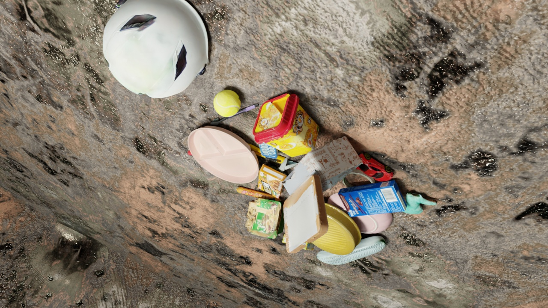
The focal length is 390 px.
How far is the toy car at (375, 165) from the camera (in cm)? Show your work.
Edge pixels: (358, 155), (392, 176)
Real span across the view ~ 9.9 cm
Span in the image = sqrt((392 - 358)**2 + (176 - 155)**2) = 40 px
Distance from the camera = focal length * real span / span in the image = 390 * 9.9 / 40 = 96.5 cm
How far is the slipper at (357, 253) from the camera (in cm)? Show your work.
Edge pixels: (318, 259), (384, 240)
Real span across the view ~ 22.3 cm
Span in the image = sqrt((384 - 318)**2 + (259 - 240)**2) = 69 px
Distance from the camera = focal length * real span / span in the image = 390 * 22.3 / 69 = 126.0 cm
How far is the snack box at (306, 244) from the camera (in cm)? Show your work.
Edge pixels: (282, 238), (314, 248)
Real span across the view ~ 11.7 cm
Span in the image = sqrt((314 - 282)**2 + (248 - 238)**2) = 34 px
Distance from the camera = focal length * real span / span in the image = 390 * 11.7 / 34 = 134.2 cm
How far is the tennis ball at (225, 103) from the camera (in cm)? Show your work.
Edge pixels: (213, 103), (240, 103)
Real span across the view ~ 6.7 cm
Span in the image = 240 - 213 = 27 px
Distance from the camera = focal length * real span / span in the image = 390 * 6.7 / 27 = 96.8 cm
